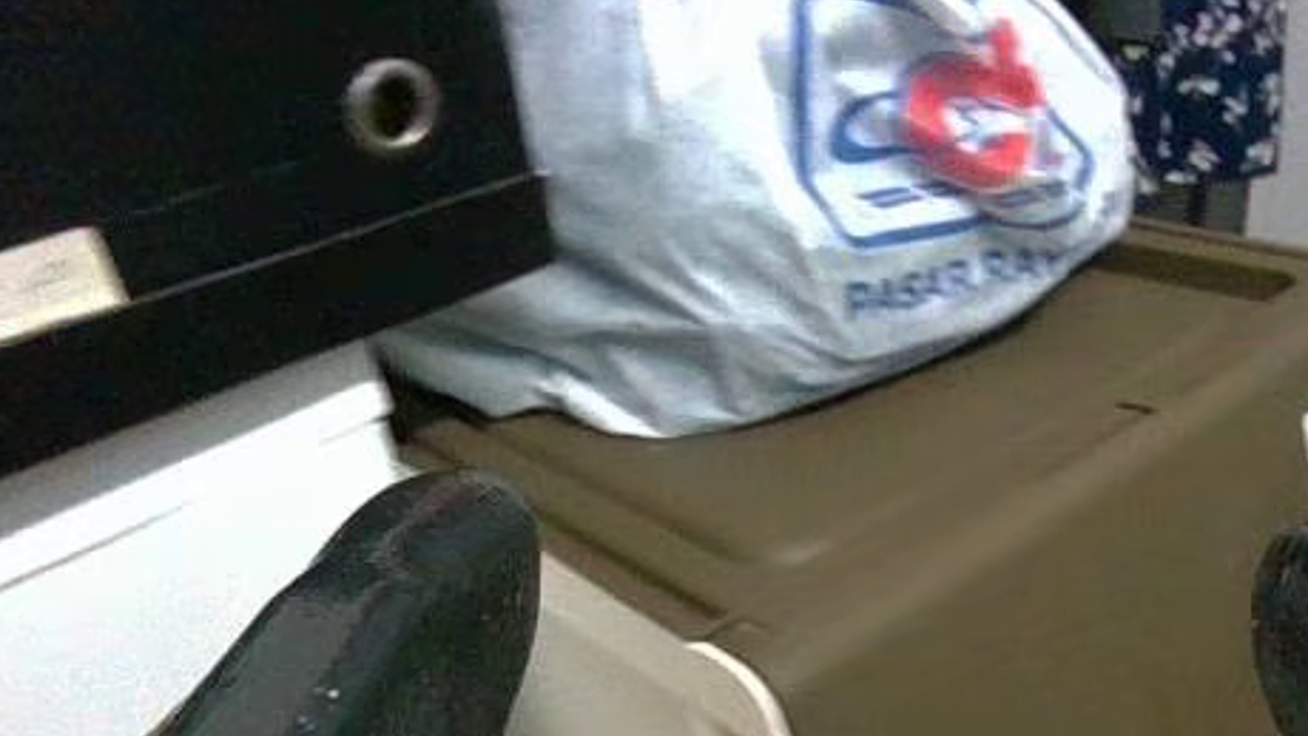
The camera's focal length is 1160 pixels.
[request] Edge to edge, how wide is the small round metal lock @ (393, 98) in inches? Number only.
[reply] 1.0
